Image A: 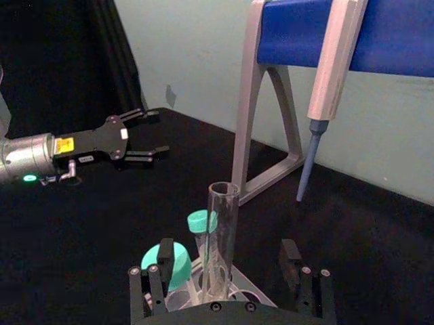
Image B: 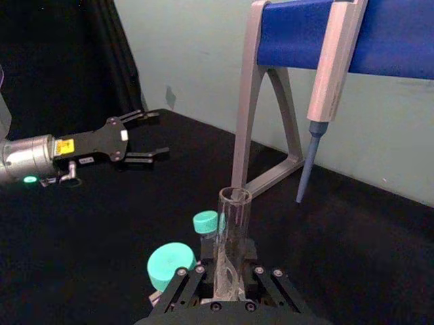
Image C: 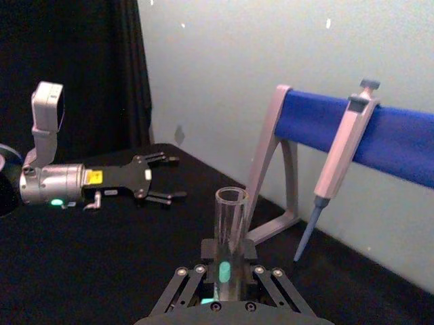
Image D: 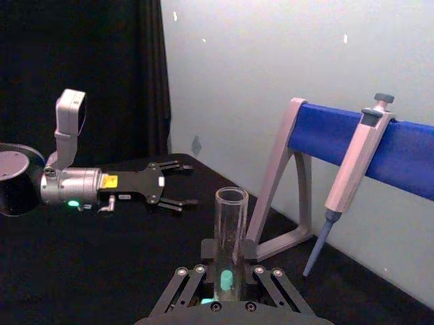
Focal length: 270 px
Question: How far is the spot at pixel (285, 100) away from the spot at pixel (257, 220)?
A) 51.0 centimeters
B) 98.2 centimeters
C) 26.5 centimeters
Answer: C) 26.5 centimeters

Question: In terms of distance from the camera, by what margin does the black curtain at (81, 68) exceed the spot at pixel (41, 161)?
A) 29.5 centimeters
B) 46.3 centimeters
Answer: B) 46.3 centimeters

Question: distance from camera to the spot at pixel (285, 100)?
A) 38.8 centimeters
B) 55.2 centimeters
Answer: B) 55.2 centimeters

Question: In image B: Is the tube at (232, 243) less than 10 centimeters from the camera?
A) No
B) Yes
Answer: A) No

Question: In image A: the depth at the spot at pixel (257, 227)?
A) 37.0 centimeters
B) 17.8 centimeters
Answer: A) 37.0 centimeters

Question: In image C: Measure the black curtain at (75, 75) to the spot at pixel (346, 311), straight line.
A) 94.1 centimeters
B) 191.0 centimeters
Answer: A) 94.1 centimeters

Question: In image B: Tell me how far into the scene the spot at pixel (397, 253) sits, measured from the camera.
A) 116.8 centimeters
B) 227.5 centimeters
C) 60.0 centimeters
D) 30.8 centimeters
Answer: D) 30.8 centimeters

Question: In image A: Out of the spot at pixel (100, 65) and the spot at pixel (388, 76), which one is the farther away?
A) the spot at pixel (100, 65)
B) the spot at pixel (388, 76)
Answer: A) the spot at pixel (100, 65)

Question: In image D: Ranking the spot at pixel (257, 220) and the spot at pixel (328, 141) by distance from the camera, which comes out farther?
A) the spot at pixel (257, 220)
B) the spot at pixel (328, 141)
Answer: A) the spot at pixel (257, 220)

